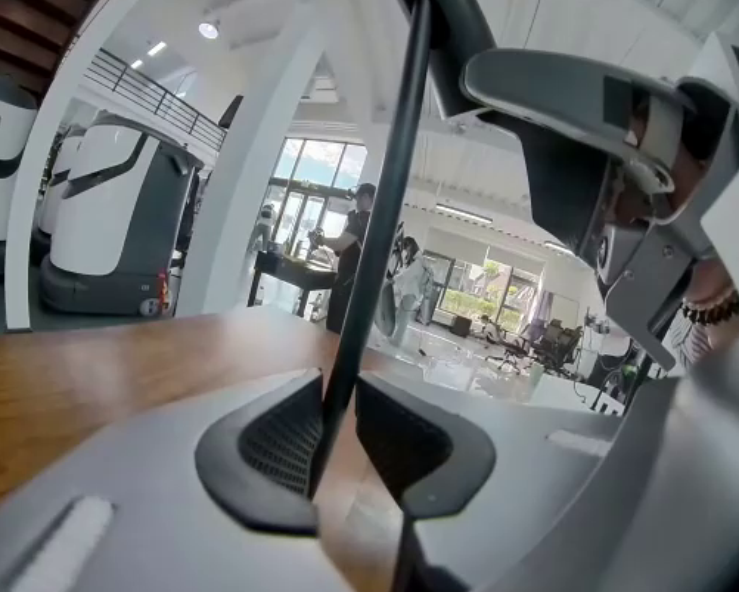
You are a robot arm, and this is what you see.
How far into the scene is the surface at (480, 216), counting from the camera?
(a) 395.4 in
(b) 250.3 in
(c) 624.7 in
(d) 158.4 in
d

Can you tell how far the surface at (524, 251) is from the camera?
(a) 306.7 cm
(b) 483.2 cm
b

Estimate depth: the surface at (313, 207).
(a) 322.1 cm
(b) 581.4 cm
b

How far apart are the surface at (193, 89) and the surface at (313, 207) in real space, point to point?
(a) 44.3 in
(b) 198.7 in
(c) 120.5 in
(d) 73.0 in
b

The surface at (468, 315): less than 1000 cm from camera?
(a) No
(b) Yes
b

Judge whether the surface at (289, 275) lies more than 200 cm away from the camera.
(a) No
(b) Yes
a

